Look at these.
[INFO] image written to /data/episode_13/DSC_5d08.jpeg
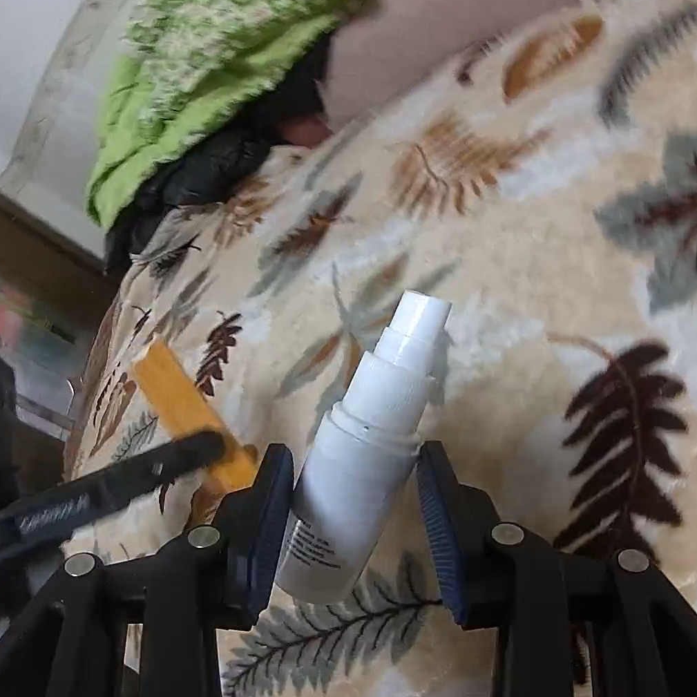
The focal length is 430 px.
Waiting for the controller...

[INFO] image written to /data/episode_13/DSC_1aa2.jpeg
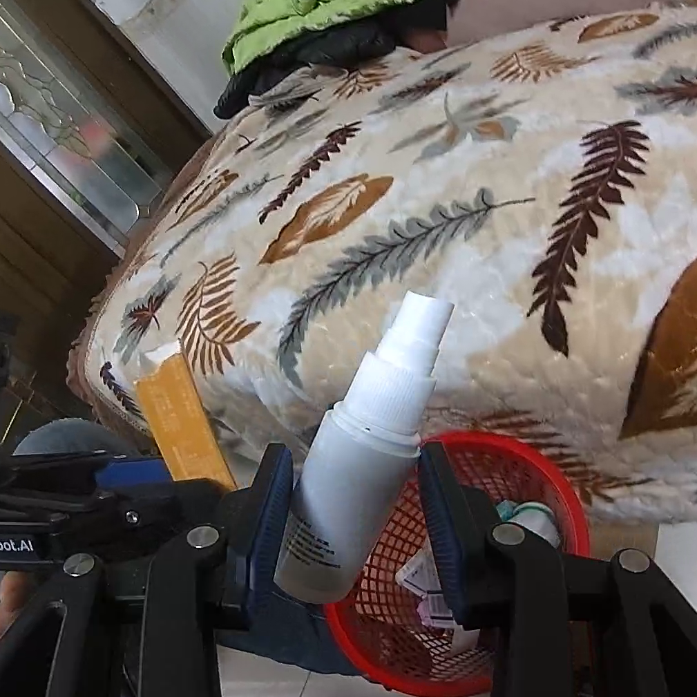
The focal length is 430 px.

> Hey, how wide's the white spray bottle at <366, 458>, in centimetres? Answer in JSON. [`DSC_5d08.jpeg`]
{"answer_cm": 2.9}
